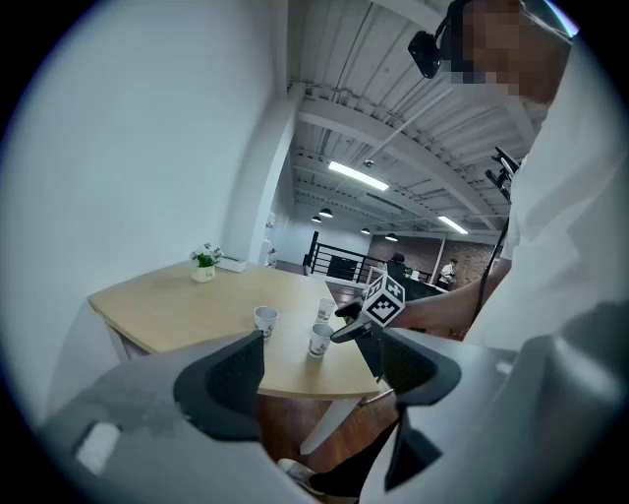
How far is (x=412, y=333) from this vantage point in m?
0.09

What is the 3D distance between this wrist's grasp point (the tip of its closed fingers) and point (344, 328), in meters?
0.25

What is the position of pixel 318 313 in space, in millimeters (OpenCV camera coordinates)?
(10, 262, 622)

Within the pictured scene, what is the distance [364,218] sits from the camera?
4.75m

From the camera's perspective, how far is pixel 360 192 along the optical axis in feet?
14.12

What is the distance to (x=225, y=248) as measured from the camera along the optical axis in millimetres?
1336

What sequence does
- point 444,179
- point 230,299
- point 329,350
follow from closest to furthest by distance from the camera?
point 329,350
point 230,299
point 444,179

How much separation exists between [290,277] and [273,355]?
72.9cm

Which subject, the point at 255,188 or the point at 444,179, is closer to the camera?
the point at 255,188

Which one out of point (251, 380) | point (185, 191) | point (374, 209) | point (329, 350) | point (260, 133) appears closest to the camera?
point (251, 380)

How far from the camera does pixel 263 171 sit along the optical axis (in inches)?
53.01

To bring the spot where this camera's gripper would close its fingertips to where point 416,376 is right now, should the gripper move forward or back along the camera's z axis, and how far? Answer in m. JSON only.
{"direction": "back", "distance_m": 0.048}

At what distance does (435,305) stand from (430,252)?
500.1 cm

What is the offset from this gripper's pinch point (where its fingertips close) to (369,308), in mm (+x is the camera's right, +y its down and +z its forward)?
(100, 60, 176)

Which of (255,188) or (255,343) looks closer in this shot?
(255,343)

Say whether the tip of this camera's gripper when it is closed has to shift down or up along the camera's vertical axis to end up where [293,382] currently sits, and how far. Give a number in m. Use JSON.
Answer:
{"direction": "down", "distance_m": 0.254}

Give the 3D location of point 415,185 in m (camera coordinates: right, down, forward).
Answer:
(2.286, -1.581, 2.902)

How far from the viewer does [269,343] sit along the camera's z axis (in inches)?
15.64

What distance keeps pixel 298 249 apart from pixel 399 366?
462.0 cm

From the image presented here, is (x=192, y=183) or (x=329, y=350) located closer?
(x=329, y=350)

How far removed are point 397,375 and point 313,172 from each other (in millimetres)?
4249

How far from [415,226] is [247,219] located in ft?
17.61

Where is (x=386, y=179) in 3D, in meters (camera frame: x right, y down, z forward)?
(1.669, -1.765, 3.137)

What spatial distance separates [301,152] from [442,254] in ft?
15.90

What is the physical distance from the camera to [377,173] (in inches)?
119.97

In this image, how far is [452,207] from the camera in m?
2.97

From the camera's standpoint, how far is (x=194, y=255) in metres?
0.57
